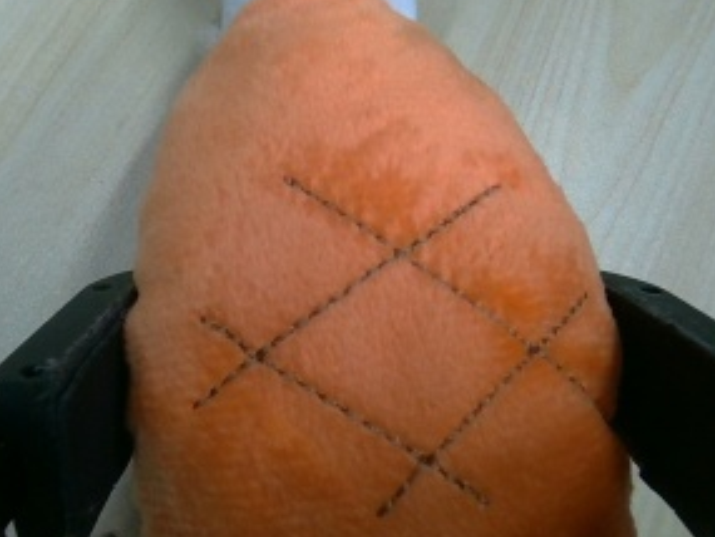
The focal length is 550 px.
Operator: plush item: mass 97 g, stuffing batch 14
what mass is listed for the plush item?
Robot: 97 g
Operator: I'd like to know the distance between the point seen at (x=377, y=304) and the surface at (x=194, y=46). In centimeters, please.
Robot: Approximately 9 cm.
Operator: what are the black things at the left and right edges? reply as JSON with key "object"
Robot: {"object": "gripper jaws"}
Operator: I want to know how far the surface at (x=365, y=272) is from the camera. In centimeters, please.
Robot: Approximately 7 cm.
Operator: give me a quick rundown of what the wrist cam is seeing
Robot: An orange fuzzy plush item with dark crisscross stitching fills most of the view, with a black gripper jaw on either side of it. Behind it is a pale surface with a wood-grain look, and a bit of something whitish shows at the top edge.
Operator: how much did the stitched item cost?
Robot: Can't tell its price from a photo.
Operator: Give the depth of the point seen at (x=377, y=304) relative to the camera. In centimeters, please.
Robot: Approximately 7 cm.
